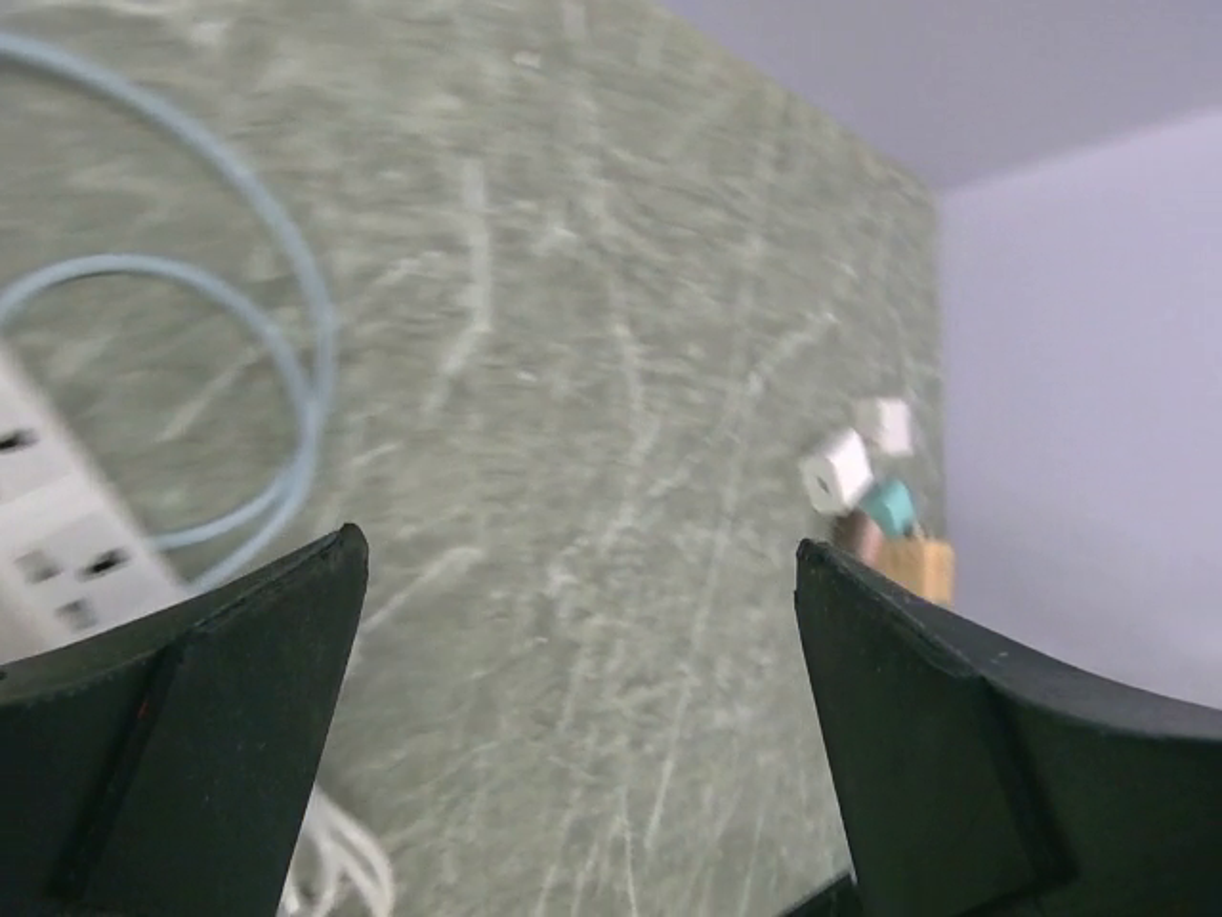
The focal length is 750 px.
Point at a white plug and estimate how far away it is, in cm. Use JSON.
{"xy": [884, 419], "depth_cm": 73.4}
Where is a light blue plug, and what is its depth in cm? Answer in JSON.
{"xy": [888, 501], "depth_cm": 70.3}
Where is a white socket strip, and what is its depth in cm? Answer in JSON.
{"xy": [83, 572], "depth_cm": 24.8}
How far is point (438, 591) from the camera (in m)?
0.40
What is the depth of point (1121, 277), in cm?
75.8
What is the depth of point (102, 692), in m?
0.07
